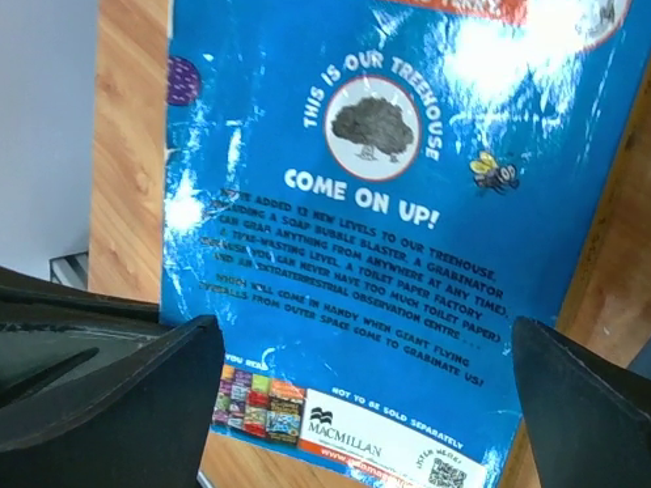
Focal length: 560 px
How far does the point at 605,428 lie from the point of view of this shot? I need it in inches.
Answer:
About 3.3 in.
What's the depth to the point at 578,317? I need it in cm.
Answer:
About 16.3 cm.
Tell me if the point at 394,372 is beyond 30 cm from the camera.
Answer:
No.
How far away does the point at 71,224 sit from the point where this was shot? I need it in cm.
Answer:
About 49.3 cm.
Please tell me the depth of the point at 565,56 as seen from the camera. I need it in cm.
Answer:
About 13.1 cm.
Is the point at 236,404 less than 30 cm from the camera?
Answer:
Yes.
